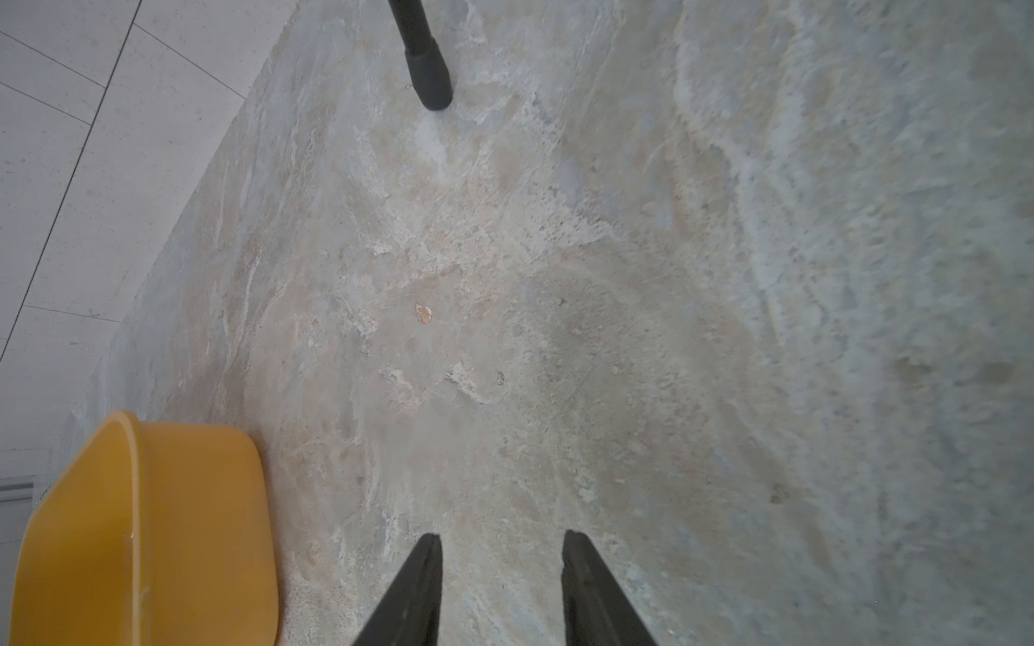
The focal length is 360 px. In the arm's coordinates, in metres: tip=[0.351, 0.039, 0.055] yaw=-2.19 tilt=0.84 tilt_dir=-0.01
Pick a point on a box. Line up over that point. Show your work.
Box: pixel (141, 531)
Where the gripper would land: (567, 514)
Error right in the picture ≈ -0.176 m
Error up in the picture ≈ -0.016 m
Picture right, in the arm's axes = (cos(yaw), sin(yaw)) = (cos(-2.19), sin(-2.19)) = (-0.580, -0.814)
Picture up, in the arm's axes = (-sin(yaw), cos(yaw)) = (0.814, -0.580)
Move = error right * picture right + error up * picture up = -0.176 * (-0.580, -0.814) + (-0.016) * (0.814, -0.580) = (0.089, 0.153) m
New position = tip + move = (0.351, 0.039) + (0.089, 0.153) = (0.440, 0.192) m
Length of the move = sqrt(0.089^2 + 0.153^2) = 0.177 m
Lined up to begin with (within 0.02 m)? 0.177 >= 0.02, so no
